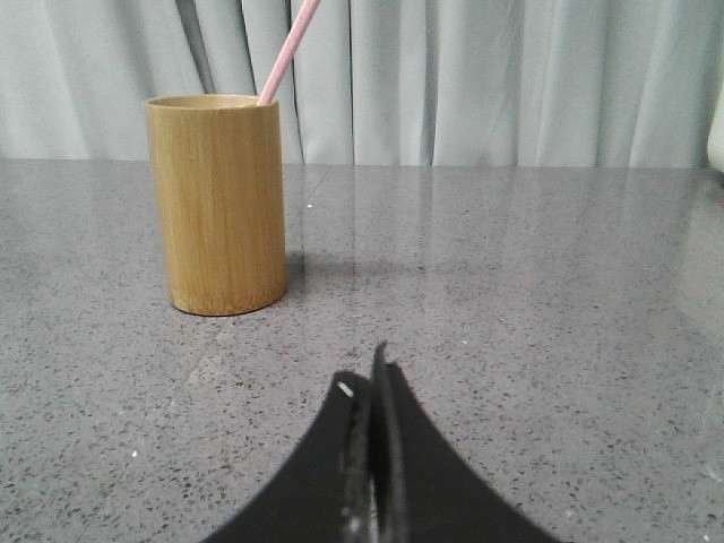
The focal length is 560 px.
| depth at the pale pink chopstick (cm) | 33 |
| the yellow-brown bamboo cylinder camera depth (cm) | 33 |
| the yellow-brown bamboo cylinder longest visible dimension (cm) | 15 |
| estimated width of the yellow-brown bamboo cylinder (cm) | 8 |
